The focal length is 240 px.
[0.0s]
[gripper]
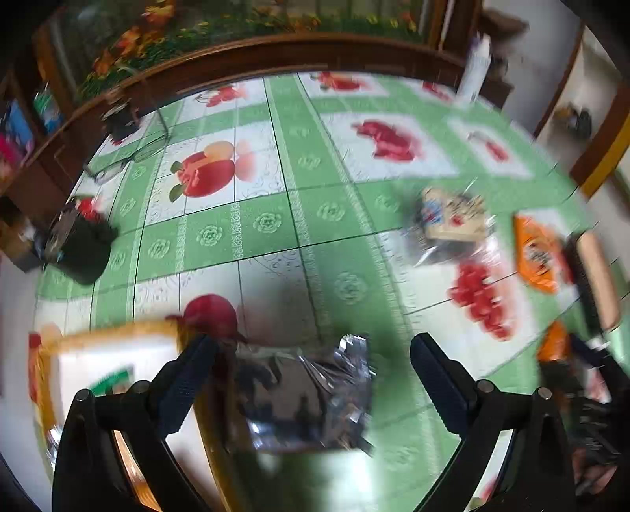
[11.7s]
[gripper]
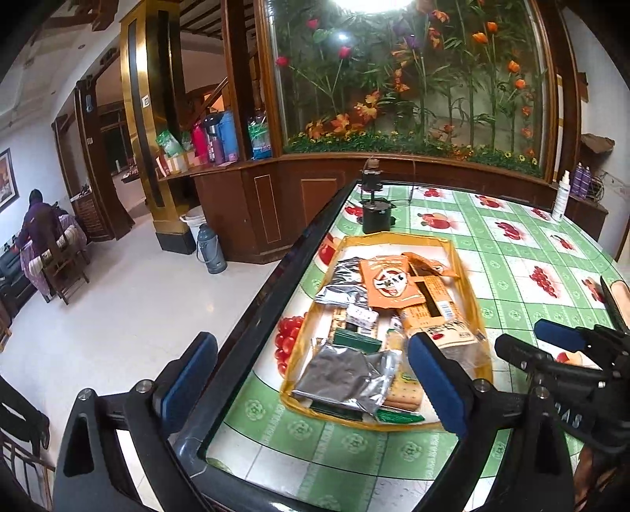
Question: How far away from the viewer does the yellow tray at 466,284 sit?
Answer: 10.5 inches.

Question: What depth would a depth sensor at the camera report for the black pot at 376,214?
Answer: 17.4 inches.

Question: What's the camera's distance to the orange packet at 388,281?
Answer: 11.0 inches.

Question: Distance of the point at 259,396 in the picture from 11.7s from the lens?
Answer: 8.0 inches.

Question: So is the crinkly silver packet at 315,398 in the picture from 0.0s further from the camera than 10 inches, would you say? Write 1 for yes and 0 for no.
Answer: 0

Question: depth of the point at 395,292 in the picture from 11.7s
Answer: 10.5 inches.

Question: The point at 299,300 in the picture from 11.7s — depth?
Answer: 11.7 inches.

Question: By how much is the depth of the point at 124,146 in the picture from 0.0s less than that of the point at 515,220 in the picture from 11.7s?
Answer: 9.1 inches.

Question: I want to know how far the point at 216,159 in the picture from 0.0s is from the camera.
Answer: 9.0 inches.

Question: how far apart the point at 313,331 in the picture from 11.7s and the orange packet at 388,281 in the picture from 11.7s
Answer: 4.2 inches.

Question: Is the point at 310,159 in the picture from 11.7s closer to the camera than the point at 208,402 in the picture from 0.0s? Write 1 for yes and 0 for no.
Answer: 0

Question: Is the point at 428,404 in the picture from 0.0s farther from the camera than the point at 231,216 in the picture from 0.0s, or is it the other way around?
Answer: The point at 231,216 in the picture from 0.0s.

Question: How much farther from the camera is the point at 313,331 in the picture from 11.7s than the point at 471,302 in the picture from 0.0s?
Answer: 4.0 inches.

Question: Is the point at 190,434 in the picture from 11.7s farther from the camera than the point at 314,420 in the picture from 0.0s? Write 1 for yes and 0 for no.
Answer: 1

